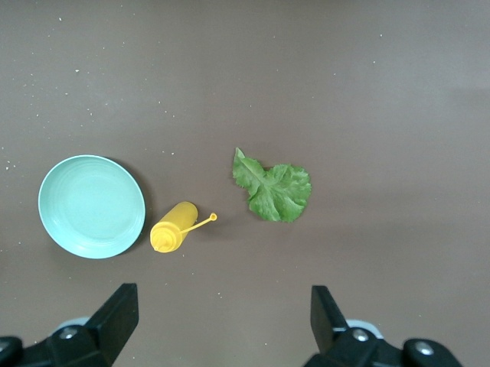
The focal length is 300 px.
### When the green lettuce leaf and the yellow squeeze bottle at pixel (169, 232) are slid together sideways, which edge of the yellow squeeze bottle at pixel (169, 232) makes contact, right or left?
right

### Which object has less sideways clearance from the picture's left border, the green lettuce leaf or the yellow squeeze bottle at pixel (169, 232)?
the yellow squeeze bottle

